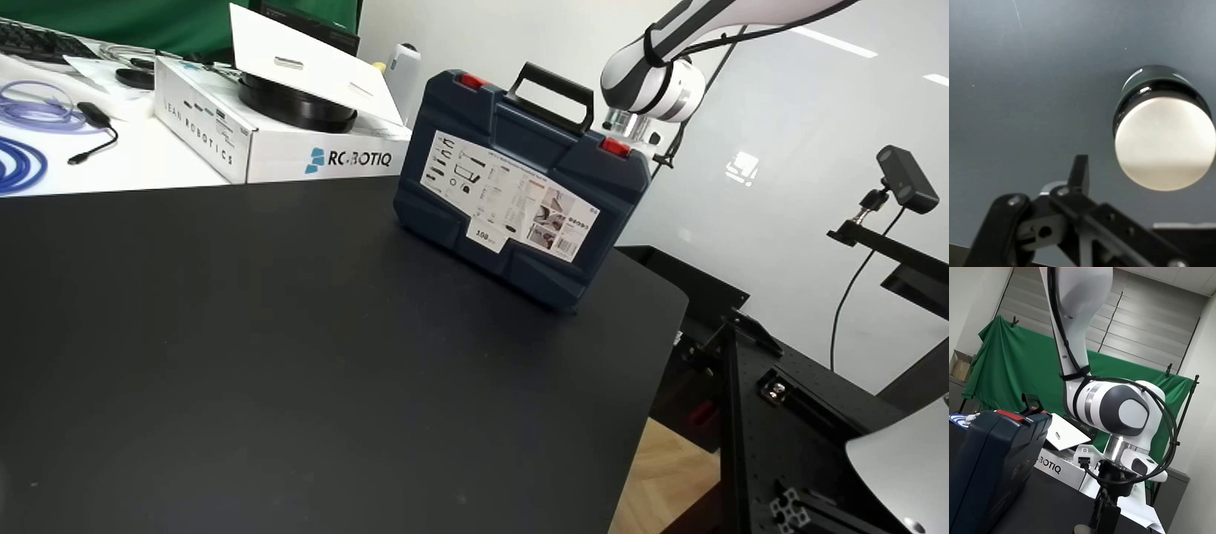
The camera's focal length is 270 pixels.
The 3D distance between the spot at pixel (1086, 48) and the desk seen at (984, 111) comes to 12.3cm.
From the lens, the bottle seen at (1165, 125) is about 13.8cm away.
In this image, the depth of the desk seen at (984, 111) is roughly 29.0cm.
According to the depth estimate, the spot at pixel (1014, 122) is 28.9cm from the camera.
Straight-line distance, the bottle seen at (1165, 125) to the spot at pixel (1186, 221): 20.0cm.
